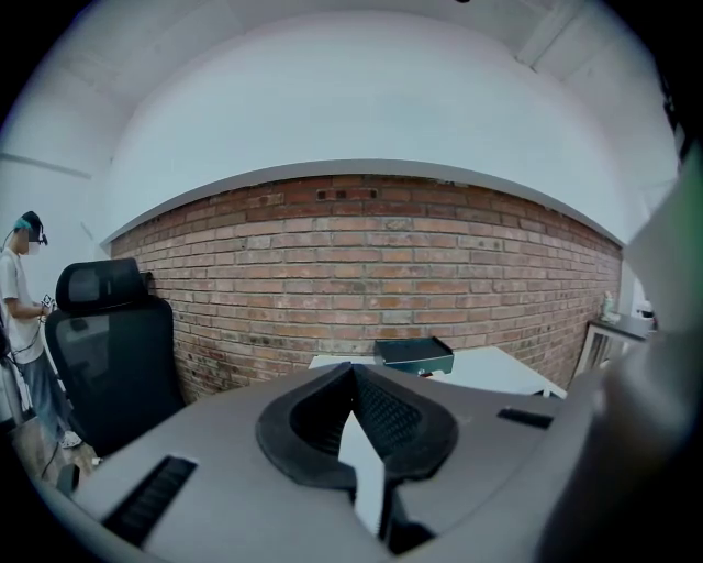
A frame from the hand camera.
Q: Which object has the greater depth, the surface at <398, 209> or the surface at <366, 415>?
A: the surface at <398, 209>
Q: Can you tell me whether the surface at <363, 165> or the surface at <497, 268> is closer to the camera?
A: the surface at <363, 165>
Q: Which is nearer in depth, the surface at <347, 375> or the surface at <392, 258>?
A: the surface at <347, 375>
